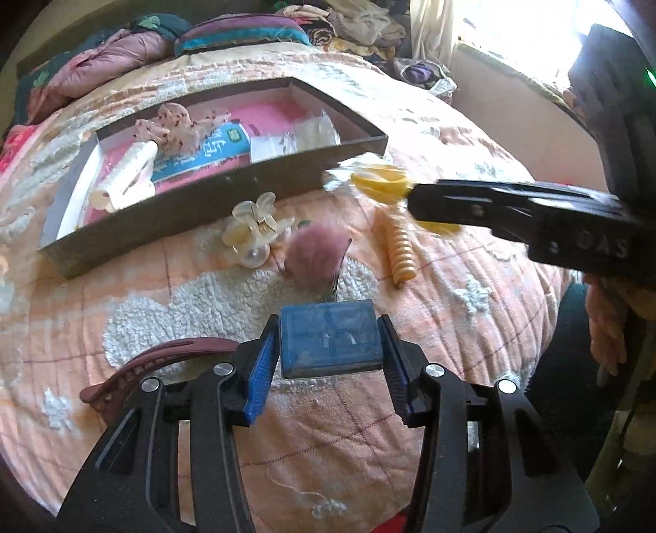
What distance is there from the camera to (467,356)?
14.4cm

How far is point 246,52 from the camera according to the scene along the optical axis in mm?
646

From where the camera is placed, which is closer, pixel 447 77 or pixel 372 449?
pixel 372 449

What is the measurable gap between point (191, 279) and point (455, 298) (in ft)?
0.60

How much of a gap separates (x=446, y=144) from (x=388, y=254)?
243mm

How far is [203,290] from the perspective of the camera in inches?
5.67

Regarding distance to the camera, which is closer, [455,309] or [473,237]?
[455,309]

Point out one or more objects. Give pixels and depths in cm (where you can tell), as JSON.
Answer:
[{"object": "blue box", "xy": [330, 342], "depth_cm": 9.6}, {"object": "bedspread", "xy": [472, 295], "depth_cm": 16.7}, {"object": "orange spiral tie", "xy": [400, 254]}, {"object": "maroon hair clip", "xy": [160, 361], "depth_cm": 9.9}, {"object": "pink pompom", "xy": [318, 254], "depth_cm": 14.0}]

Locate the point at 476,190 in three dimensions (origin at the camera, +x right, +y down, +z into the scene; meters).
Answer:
(0.065, -0.031, 0.094)

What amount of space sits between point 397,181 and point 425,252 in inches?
2.94

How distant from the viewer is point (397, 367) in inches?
3.23

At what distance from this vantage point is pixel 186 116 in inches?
8.30

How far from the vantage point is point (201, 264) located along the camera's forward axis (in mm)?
153

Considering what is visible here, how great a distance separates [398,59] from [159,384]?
1804 mm

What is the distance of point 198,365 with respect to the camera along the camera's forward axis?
11.8 centimetres

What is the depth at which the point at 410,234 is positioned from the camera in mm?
192

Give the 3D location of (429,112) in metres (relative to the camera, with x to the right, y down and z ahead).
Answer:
(0.180, -0.261, 0.362)

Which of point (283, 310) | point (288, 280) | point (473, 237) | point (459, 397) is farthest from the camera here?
point (473, 237)
